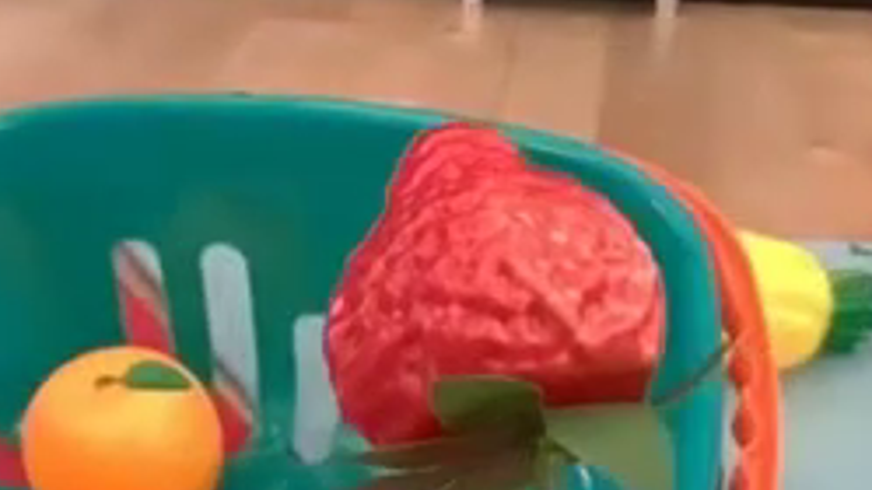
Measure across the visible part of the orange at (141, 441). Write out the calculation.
True size ≈ 5.1 cm
Endpoints: (22, 441), (222, 441)
Apparent size = 222 - 22 = 200 px
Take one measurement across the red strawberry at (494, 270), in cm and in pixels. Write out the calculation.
True size ≈ 3.2 cm
Endpoints: (334, 299), (641, 244)
Apparent size = √((641 - 334)² + (299 - 244)²) = 312 px
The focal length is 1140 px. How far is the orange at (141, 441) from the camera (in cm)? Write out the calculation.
Depth = focal length · true size / apparent size = 1140 · 5.1 / 200 = 29.1 cm
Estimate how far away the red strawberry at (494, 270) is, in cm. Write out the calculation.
Depth = focal length · true size / apparent size = 1140 · 3.2 / 312 = 11.7 cm
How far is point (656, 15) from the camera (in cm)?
61.3
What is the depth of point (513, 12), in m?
0.620
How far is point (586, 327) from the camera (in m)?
0.107
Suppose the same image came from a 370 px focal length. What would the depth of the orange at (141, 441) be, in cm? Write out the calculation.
Depth = focal length · true size / apparent size = 370 · 5.1 / 200 = 9.4 cm
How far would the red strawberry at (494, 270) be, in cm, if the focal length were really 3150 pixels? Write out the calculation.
Depth = focal length · true size / apparent size = 3150 · 3.2 / 312 = 32.3 cm
